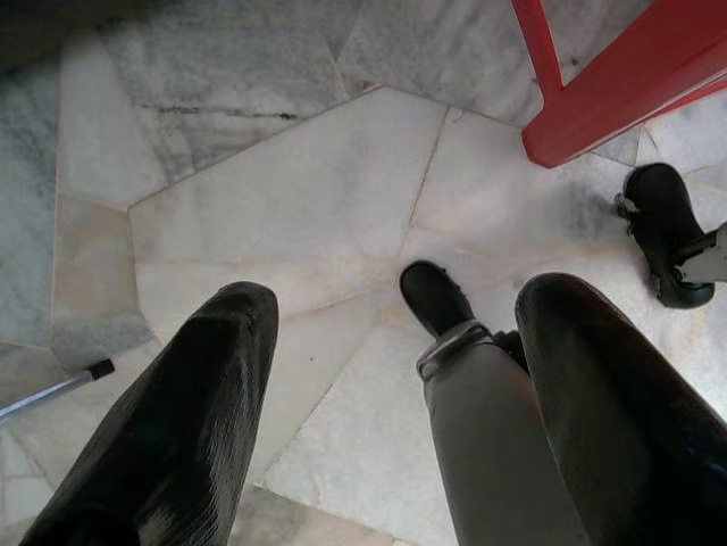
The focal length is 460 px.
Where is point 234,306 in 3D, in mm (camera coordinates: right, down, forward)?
(-24, 6, 83)

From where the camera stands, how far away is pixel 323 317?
0.68 m

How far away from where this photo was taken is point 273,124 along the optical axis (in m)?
0.65

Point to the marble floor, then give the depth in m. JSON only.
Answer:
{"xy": [285, 205], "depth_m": 0.662}

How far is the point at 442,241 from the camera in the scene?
64.8cm

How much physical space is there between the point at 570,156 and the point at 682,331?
0.30 m

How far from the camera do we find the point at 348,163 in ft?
2.12

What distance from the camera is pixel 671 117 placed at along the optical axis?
603 millimetres

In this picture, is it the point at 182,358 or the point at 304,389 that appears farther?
the point at 304,389

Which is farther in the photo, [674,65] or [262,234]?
[262,234]

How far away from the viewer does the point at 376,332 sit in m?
0.68

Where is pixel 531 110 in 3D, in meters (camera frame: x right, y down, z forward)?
(0.215, -0.218, 0.614)

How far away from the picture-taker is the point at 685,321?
0.64m

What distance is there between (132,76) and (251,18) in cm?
19.4

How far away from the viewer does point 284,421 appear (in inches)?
27.91

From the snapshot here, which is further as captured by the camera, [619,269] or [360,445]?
[360,445]

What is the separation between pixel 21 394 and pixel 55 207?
1.043ft

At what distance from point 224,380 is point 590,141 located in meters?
0.53
